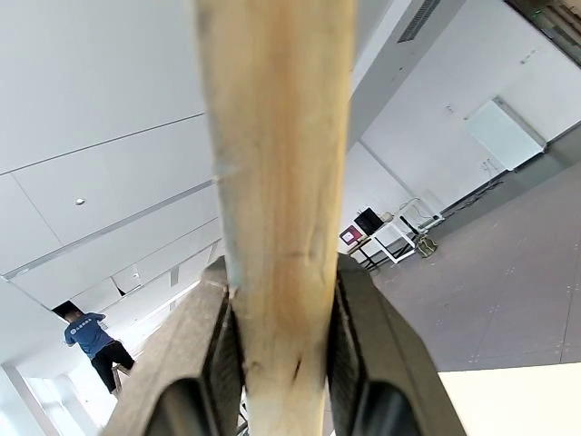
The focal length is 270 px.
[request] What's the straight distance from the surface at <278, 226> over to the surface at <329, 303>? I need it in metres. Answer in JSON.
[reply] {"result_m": 0.024}
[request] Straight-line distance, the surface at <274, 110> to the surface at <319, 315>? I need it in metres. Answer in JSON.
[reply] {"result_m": 0.046}
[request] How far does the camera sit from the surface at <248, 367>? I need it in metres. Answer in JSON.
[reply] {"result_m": 0.072}
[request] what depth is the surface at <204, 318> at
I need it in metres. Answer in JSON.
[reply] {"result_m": 0.063}
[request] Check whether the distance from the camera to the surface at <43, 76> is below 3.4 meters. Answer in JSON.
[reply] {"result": true}
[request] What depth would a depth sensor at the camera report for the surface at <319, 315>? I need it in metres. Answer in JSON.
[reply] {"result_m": 0.066}
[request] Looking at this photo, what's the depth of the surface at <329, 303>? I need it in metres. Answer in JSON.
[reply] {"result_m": 0.067}
